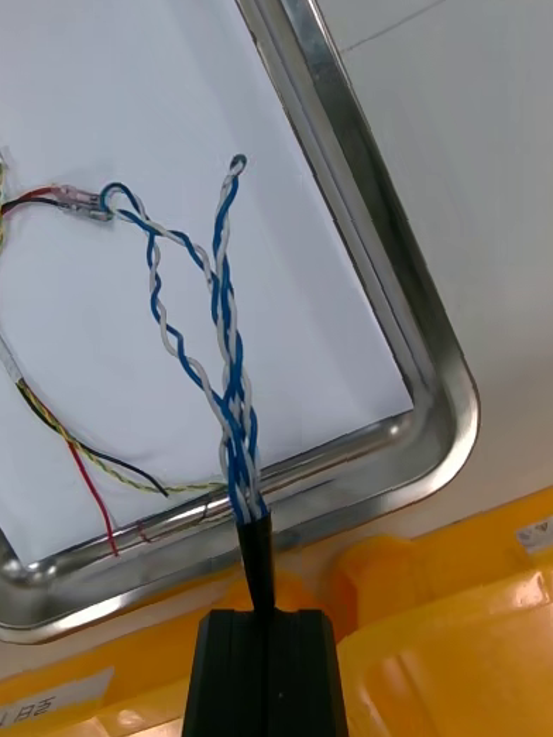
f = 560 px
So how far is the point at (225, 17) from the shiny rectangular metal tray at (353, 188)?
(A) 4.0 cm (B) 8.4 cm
B
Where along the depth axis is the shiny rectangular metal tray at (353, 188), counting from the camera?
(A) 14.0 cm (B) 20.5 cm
B
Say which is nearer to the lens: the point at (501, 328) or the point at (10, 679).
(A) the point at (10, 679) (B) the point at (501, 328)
B
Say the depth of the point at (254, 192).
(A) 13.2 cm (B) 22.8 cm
B
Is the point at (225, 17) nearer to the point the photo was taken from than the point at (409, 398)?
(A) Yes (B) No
A
